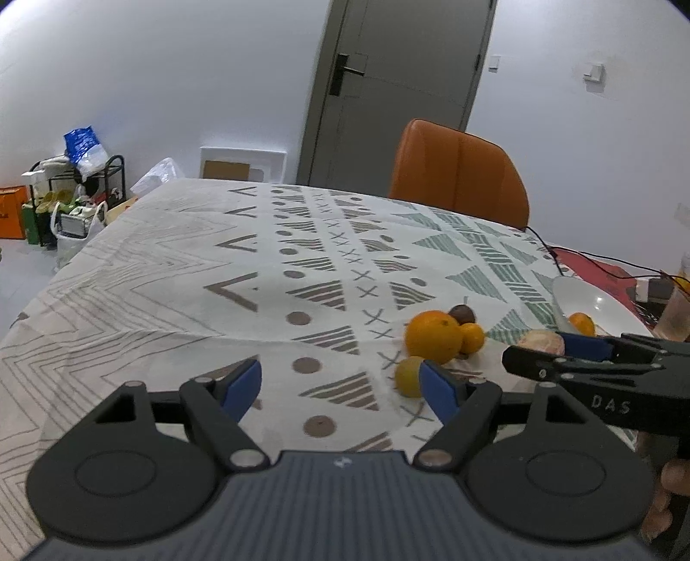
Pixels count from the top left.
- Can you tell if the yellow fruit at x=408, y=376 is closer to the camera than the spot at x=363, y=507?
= No
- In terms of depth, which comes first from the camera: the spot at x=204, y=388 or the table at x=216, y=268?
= spot at x=204, y=388
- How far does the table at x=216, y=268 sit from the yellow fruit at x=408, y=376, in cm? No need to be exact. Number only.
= 18
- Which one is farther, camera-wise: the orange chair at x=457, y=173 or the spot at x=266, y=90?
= spot at x=266, y=90
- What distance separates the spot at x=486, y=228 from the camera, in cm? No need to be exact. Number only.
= 54
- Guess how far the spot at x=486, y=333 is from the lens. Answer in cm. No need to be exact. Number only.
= 27
